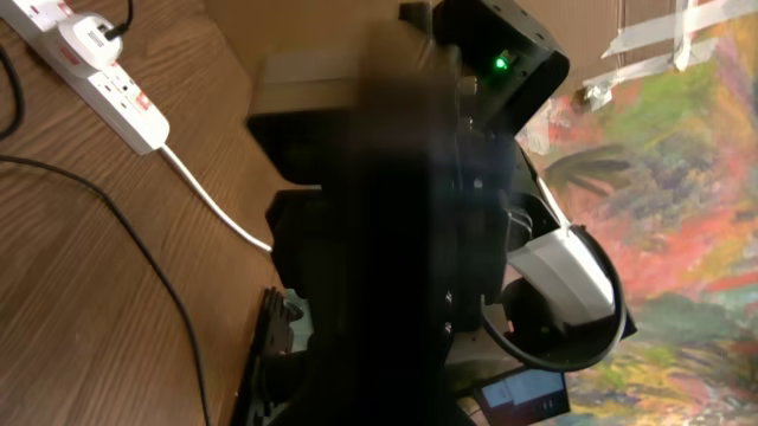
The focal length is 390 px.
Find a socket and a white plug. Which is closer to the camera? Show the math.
Socket: pixel (109, 90), depth ~ 43.0 cm
White plug: pixel (77, 45), depth ~ 37.5 cm
Comparison: 37.5 < 43.0
Closer to the camera: white plug
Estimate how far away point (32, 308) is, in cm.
31.9
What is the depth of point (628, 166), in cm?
105.2
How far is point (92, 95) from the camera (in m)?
0.419
